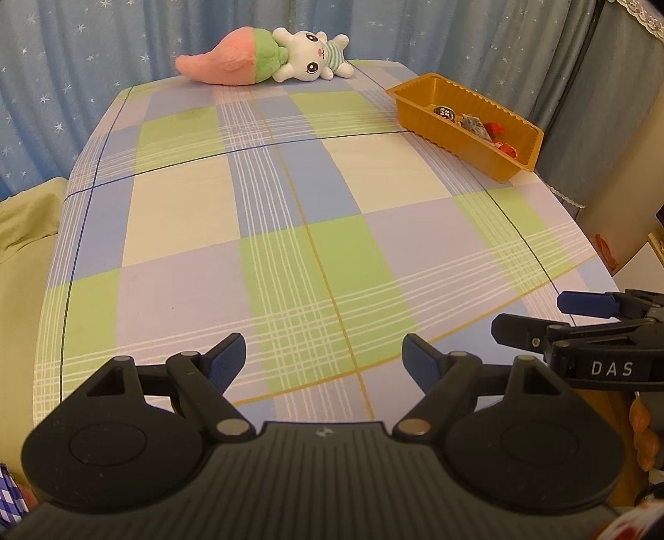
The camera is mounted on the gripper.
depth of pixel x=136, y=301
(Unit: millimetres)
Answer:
279 mm
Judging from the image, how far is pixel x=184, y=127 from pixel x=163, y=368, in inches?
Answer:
19.8 in
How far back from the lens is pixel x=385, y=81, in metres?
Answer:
0.646 m
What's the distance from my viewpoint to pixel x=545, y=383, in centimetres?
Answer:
6.9 cm
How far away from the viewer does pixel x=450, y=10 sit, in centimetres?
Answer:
71.5 cm
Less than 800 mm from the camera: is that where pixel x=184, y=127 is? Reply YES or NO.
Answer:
YES
